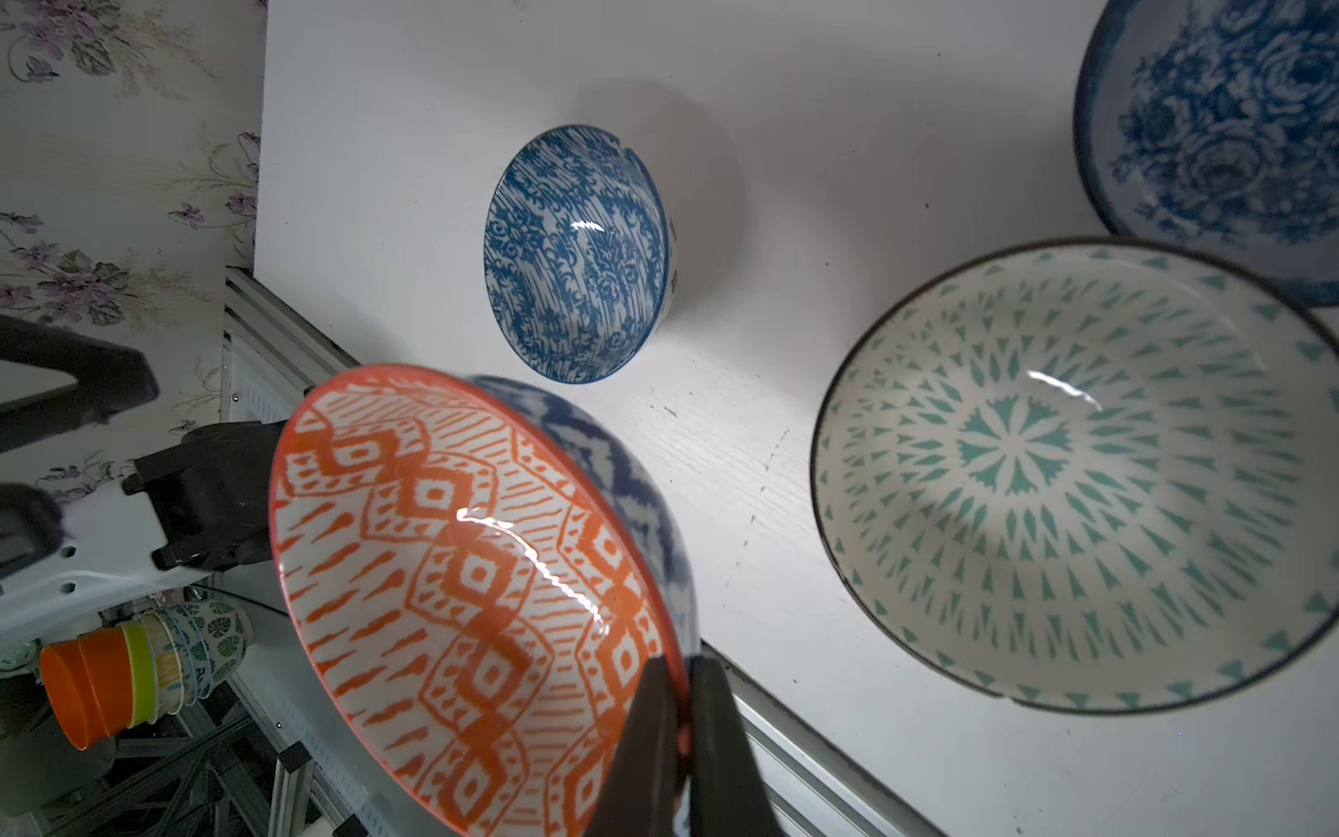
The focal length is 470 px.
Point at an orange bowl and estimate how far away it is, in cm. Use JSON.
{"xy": [464, 579], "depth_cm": 15.0}
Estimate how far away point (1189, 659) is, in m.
0.117
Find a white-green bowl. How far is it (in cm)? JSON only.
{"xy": [1072, 471], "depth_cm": 15.7}
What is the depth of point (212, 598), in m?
0.633
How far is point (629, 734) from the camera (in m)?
0.073
